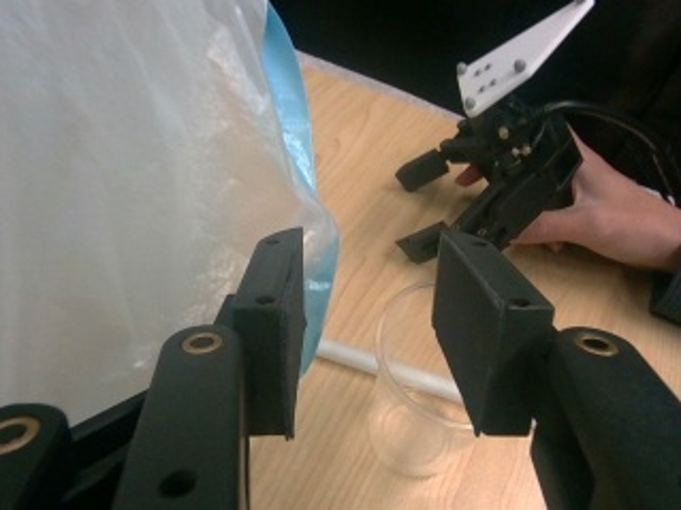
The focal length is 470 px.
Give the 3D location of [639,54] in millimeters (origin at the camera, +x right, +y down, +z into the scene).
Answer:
(653, -440, 1023)

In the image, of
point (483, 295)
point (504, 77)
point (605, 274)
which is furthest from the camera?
point (605, 274)

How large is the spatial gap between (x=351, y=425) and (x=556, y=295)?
0.183 metres

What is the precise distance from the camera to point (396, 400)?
18.9cm

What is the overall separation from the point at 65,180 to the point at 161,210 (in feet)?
0.075

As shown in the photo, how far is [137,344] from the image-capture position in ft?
0.313

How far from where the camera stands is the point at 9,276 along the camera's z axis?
69mm

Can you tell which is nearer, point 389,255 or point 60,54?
point 60,54

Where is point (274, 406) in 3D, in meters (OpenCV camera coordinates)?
(-0.011, 0.025, 0.078)

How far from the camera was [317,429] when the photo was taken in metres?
0.259

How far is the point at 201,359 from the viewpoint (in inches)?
2.58

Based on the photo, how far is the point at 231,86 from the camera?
10.5cm

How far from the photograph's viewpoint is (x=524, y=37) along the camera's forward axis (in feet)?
0.927

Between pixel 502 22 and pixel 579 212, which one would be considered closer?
pixel 579 212

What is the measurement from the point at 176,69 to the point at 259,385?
0.062 m

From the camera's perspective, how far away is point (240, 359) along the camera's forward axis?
67 millimetres

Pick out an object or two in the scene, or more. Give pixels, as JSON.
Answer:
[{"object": "small clear cup", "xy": [410, 408]}]

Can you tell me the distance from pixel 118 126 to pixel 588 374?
81mm
